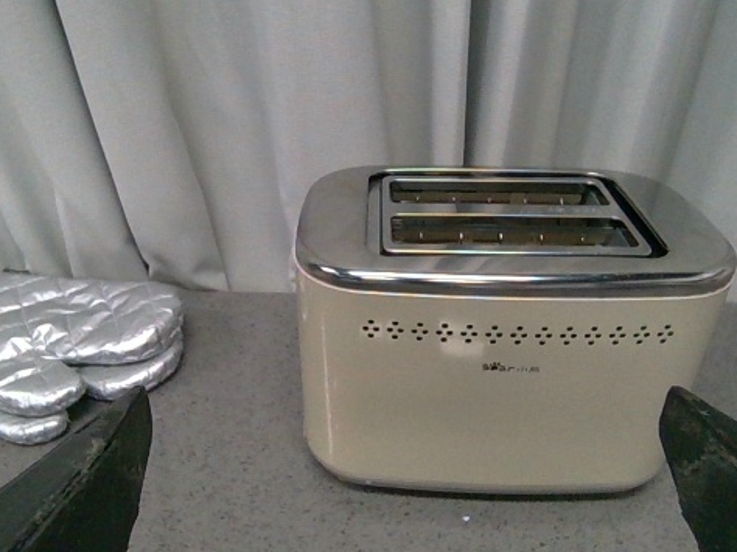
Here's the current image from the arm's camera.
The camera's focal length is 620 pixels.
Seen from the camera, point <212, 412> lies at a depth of 0.48 m.
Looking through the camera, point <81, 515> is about 0.08 m away.
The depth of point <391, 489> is 0.42 m.
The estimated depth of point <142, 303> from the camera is 0.53 m.
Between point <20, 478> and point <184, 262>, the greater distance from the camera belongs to point <184, 262>.
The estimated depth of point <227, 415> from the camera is 0.48 m.
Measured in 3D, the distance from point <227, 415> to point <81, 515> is 0.42 m.
